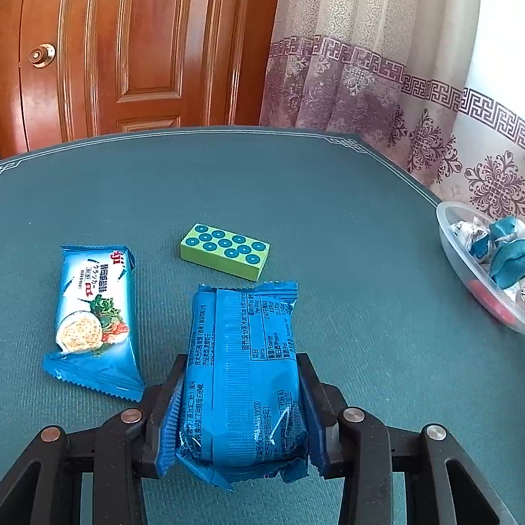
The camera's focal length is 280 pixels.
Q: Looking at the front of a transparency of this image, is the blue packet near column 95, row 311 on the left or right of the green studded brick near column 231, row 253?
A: Left
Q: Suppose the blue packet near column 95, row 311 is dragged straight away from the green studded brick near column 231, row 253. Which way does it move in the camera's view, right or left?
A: Left
